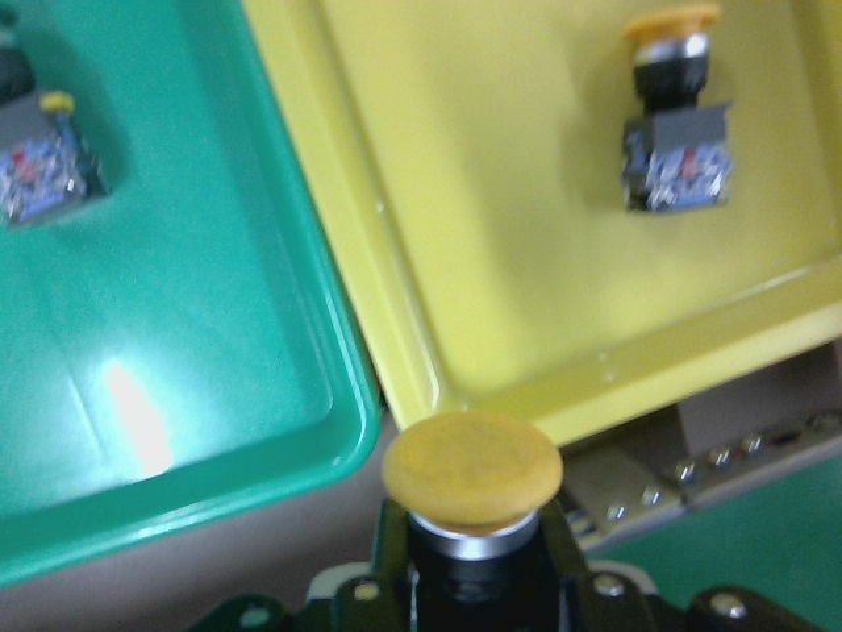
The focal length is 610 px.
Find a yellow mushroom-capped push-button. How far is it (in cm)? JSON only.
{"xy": [471, 470], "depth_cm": 12.9}
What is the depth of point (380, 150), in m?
0.294
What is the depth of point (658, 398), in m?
0.288
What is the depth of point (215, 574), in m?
0.323
